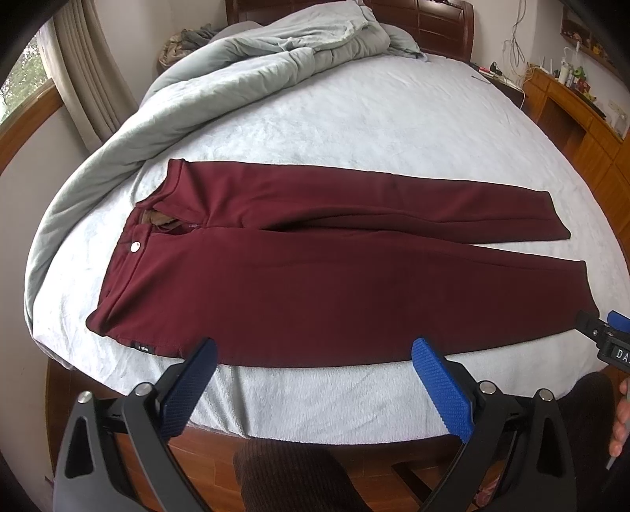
Operator: Locate a bed and estimate the distance from the camera (centimeters). If something is missing from the image, reply unknown.
Robot: column 354, row 102, 60 centimetres
Operator: Please estimate how far the surface at column 209, row 192 lies from the surface at column 319, row 107. I need it in centimeters. No need to be exact. Number only.
Robot: 43
Operator: Distance from camera: which is greater, the surface at column 202, row 189 or the silver button? If something is missing from the image, reply unknown.
Robot: surface at column 202, row 189
Operator: Which would the camera see as farther away: the surface at column 458, row 124 or the surface at column 504, row 171?
Robot: surface at column 458, row 124
